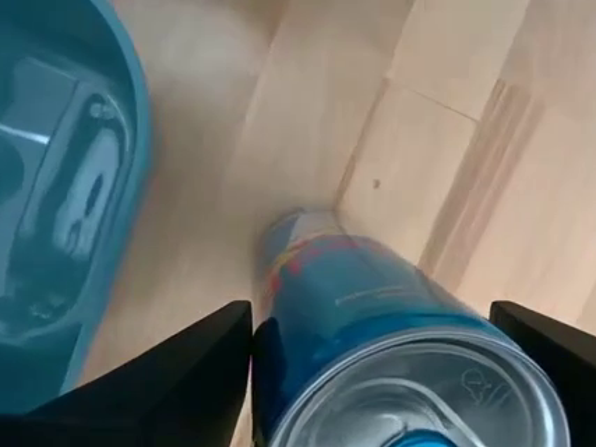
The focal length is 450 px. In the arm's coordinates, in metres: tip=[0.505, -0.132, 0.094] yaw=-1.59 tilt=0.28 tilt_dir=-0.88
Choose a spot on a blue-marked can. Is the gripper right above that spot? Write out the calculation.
Blue-marked can: at (408, 405)
Going straight down, the gripper lands at: (380, 323)
Gap right in the image ≈ -0.007 m (as if seen from straight overhead; perspective puts the point's pixel right of the landing spot)
Gap up in the image ≈ -0.001 m
Image right, in the arm's axes = (cos(yaw), sin(yaw)) = (cos(-1.59), sin(-1.59)) = (-0.019, -1.000)
Image up, in the arm's axes = (-sin(yaw), cos(yaw)) = (1.000, -0.019)
Move = gap right × image right + gap up × image up = -0.007 × (-0.019, -1.000) + (-0.001) × (1.000, -0.019) = (-0.001, 0.007) m
Target = tip + move = (0.505, -0.132) + (-0.001, 0.007) = (0.504, -0.125) m
Distance to move = √((-0.001)² + 0.007²) = 0.007 m
Lined up (within 0.02 m)? 0.007 < 0.02, so yes
